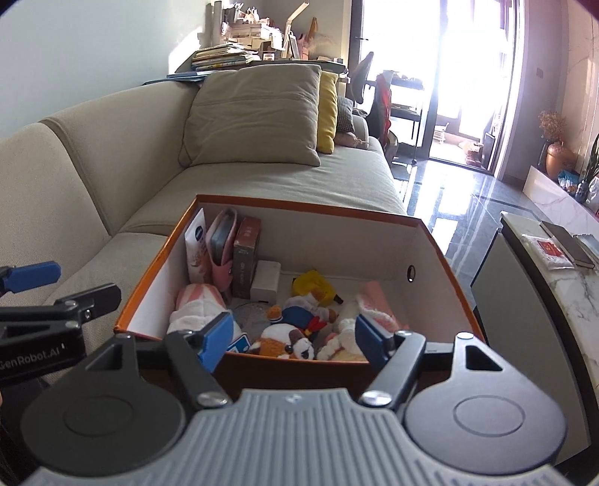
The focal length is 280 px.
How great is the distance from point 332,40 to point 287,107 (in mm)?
1840

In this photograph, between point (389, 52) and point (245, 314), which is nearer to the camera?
point (245, 314)

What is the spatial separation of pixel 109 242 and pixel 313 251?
0.432 m

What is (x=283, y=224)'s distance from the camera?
1.195 ft

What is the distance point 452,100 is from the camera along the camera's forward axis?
8.673 ft

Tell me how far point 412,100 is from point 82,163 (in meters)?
2.486

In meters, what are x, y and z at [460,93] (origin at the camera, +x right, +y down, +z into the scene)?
(1.983, -1.920, 2.558)

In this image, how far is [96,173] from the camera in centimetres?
49.1

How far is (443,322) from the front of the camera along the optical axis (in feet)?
0.872

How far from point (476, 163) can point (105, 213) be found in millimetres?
3223

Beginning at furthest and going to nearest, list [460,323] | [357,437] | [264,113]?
[264,113]
[460,323]
[357,437]

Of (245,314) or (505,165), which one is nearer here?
(245,314)

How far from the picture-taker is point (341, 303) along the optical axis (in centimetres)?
36.8

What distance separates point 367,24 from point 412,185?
5.052 feet

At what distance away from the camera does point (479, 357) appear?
2.71 inches

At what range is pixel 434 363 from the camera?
0.255 feet

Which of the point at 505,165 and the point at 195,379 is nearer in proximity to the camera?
the point at 195,379

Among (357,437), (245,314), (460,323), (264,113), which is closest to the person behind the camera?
(357,437)

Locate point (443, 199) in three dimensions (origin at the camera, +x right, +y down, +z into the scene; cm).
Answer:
(104.6, -37.7, 176.9)

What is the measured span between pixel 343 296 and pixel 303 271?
0.072 metres

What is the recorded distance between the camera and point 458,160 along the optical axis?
2.466 meters

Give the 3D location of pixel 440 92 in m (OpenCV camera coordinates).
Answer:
(1.353, -1.496, 2.063)

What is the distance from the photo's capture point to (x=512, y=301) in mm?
605
